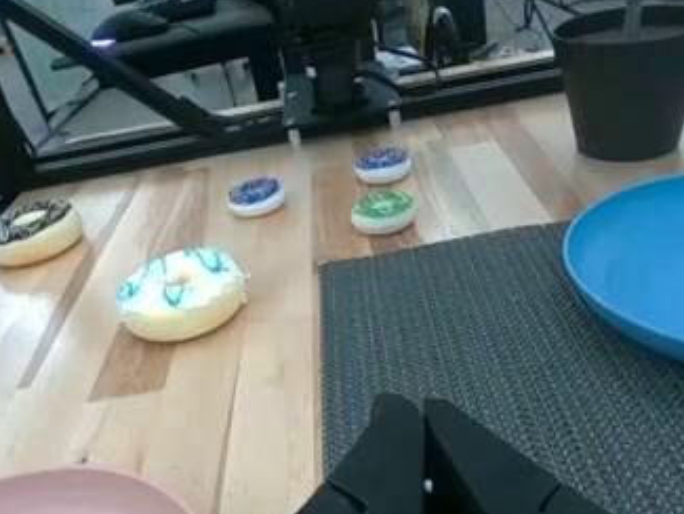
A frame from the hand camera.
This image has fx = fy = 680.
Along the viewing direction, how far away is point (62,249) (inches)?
23.4 in.
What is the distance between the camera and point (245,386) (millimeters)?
It's roughly 381 mm from the lens.
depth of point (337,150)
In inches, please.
Maybe 28.0 in.
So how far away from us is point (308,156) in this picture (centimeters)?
Around 70.6 cm.
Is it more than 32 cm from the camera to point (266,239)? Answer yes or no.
yes
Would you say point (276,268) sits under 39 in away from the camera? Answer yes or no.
yes
